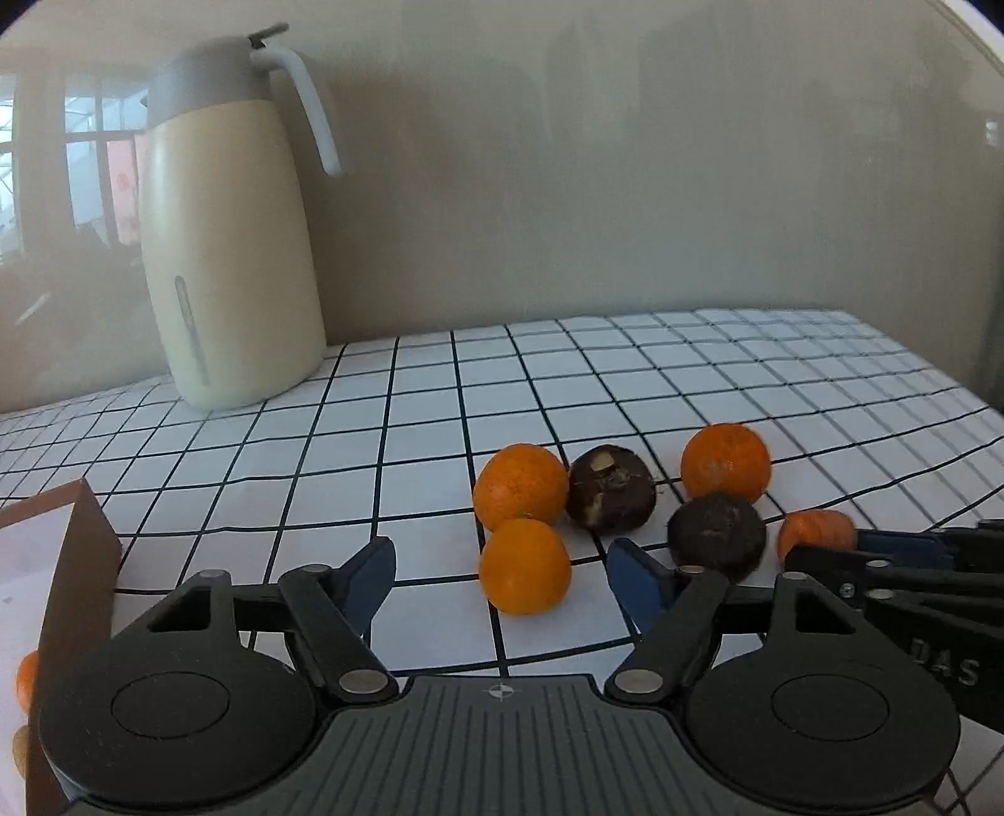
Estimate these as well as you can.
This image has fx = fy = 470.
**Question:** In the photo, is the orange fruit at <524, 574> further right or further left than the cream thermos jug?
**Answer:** right

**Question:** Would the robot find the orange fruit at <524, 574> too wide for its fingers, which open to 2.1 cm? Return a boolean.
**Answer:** True

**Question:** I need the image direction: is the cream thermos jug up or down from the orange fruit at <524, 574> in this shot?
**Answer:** up

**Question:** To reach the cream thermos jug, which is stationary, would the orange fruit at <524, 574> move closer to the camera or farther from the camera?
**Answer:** farther

